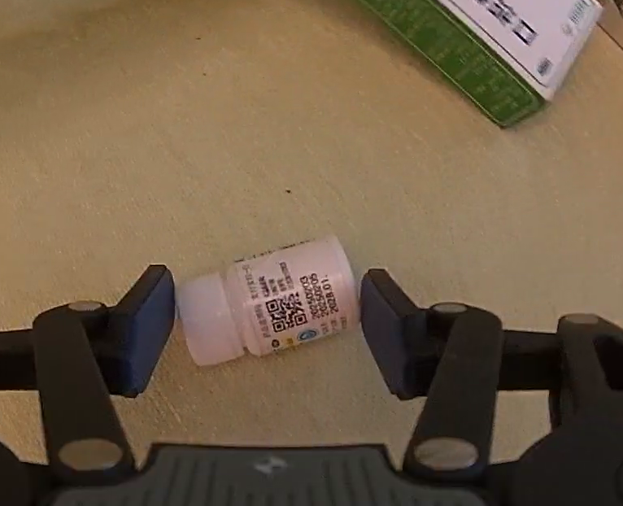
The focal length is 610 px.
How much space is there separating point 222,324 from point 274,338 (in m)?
0.014

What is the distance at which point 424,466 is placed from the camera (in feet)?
0.213

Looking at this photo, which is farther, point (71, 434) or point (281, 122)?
point (281, 122)

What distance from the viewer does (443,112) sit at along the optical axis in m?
0.221

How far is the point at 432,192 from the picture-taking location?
0.211 m

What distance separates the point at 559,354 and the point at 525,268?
0.111 metres

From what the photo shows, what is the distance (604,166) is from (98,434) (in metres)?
0.208

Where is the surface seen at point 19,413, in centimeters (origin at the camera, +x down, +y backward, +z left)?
(5.7, -18.2, 9.5)

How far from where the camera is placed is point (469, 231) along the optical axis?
0.676 ft

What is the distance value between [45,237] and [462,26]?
15.9 cm

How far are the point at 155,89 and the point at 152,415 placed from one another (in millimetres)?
115

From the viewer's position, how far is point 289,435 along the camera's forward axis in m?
0.186

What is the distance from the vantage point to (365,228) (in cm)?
20.6

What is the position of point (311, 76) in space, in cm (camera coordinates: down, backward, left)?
(-6.7, -22.4, 0.0)

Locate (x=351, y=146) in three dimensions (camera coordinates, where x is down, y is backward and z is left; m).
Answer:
(-0.038, -0.216, -0.015)

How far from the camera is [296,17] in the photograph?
0.755 feet

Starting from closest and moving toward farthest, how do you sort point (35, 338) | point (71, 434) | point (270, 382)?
point (71, 434), point (35, 338), point (270, 382)

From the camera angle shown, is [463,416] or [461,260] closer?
[463,416]

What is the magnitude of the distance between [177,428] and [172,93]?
11.8cm

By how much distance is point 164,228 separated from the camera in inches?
7.90

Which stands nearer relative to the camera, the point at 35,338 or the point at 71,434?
the point at 71,434

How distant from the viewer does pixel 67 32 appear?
7.98 inches

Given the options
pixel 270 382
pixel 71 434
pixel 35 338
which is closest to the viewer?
pixel 71 434
